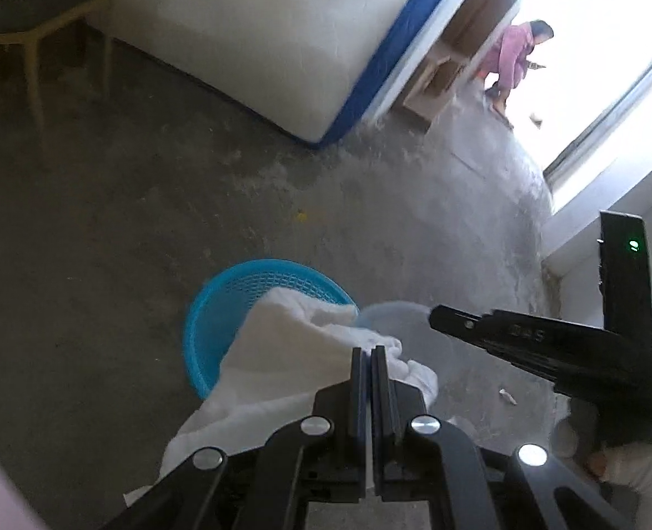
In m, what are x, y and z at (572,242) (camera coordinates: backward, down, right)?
(-1.168, -0.107, 1.030)

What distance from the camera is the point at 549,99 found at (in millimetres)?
2033

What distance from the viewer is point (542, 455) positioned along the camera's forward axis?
5.7 cm

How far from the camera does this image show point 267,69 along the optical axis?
871 mm

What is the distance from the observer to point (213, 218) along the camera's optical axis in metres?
0.758

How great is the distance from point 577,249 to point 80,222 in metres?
1.704

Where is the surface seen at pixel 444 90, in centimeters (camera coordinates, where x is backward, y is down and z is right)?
(-164.0, -98.0, 62.8)

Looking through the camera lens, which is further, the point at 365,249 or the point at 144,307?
the point at 365,249

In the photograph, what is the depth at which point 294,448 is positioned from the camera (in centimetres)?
6.9

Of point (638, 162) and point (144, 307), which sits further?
point (638, 162)

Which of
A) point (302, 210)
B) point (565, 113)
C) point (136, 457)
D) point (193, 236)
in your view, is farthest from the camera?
point (565, 113)

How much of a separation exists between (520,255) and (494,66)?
1749 mm

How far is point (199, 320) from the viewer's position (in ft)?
1.408

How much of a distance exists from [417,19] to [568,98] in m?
2.036

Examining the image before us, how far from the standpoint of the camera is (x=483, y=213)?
1.245m

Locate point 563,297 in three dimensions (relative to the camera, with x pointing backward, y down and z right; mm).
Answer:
(-1192, 131, 1004)

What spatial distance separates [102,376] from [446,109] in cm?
196.9

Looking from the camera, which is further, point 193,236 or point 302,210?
point 302,210

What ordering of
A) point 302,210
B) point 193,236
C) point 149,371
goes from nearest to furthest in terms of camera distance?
point 149,371 → point 193,236 → point 302,210

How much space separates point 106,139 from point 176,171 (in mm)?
257

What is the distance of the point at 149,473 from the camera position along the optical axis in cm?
43.6

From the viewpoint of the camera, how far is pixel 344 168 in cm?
104.2

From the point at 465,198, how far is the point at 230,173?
0.891 metres
